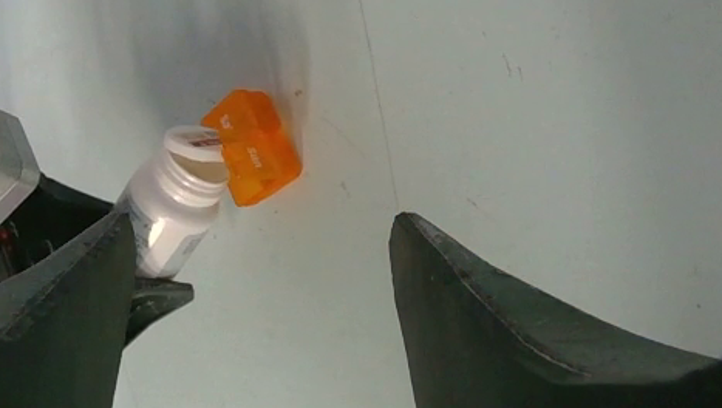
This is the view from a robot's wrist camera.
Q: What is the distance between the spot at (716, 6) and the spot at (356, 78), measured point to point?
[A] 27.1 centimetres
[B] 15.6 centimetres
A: [B] 15.6 centimetres
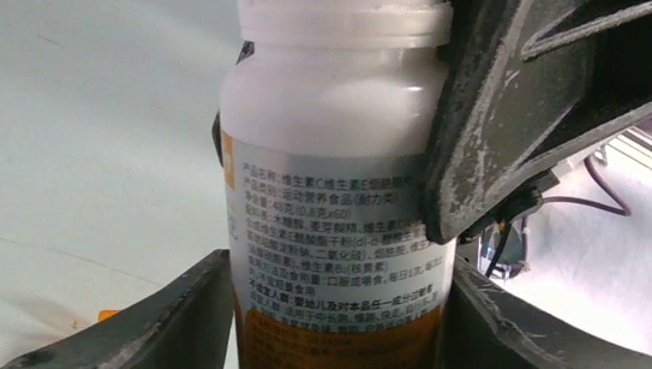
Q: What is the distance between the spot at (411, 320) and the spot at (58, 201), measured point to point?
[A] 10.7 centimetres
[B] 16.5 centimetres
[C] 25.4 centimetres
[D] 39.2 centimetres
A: [D] 39.2 centimetres
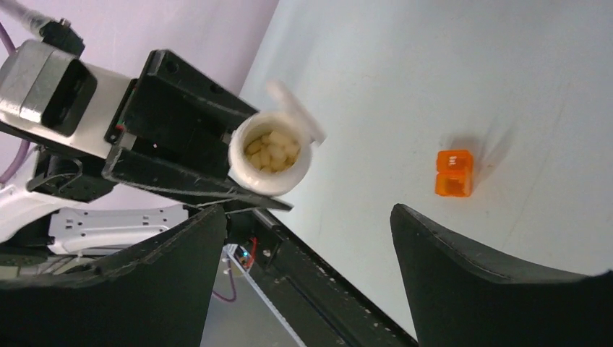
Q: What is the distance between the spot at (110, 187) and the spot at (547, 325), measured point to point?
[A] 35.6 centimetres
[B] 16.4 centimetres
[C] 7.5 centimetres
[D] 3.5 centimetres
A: [A] 35.6 centimetres
